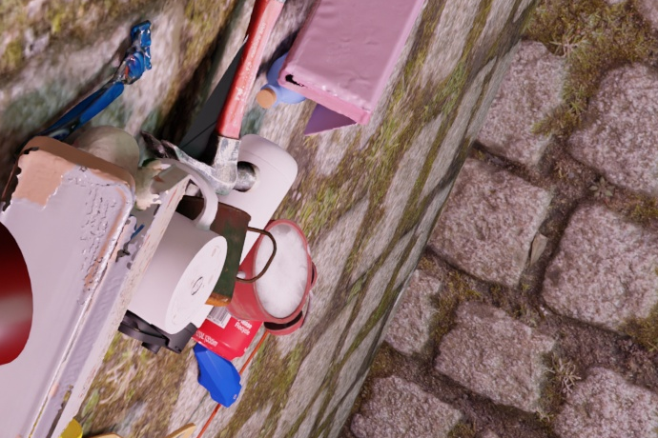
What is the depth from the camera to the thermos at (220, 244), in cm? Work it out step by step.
Opposite edges: (184, 151), (153, 351)
Physical span across the line of sight: about 19.3 cm
Span in the image = sqrt((184 - 153)^2 + (351 - 151)^2) = 202 px
Focal length: about 880 px
Distance = focal length * physical span / span in the image = 880 * 19.3 / 202 = 84.1 cm
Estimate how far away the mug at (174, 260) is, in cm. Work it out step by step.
Opposite edges: (203, 175), (165, 333)
Physical span across the line of sight: about 12.4 cm
Span in the image = sqrt((203 - 165)^2 + (333 - 175)^2) = 163 px
Distance = focal length * physical span / span in the image = 880 * 12.4 / 163 = 66.9 cm
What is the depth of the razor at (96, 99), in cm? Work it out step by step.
Opposite edges: (151, 22), (49, 137)
Physical span across the line of sight: about 10.1 cm
Span in the image = sqrt((151 - 49)^2 + (137 - 22)^2) = 154 px
Distance = focal length * physical span / span in the image = 880 * 10.1 / 154 = 57.7 cm
